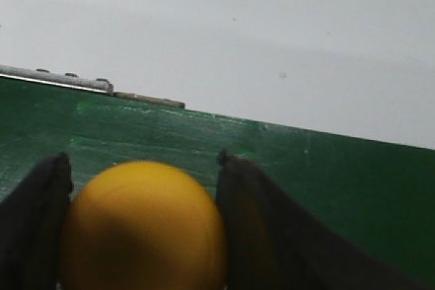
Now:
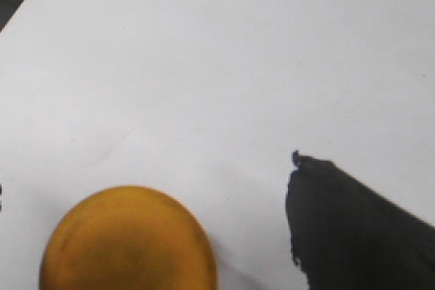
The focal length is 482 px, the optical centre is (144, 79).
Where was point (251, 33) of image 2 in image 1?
out of view
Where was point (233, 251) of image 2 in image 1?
out of view
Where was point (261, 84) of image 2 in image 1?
out of view
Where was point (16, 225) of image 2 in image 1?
out of view
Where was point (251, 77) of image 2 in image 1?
out of view
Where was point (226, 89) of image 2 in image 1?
out of view
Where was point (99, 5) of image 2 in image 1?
out of view
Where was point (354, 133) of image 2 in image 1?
out of view
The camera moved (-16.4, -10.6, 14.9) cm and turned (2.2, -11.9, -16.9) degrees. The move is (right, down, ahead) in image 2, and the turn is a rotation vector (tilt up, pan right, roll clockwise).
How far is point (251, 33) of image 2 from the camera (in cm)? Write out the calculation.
In image 1: out of view, so can't triangulate
Depth by eye ≈ 20.6 cm
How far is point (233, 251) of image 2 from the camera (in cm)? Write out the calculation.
In image 1: out of view, so can't triangulate
Depth by eye ≈ 17.3 cm
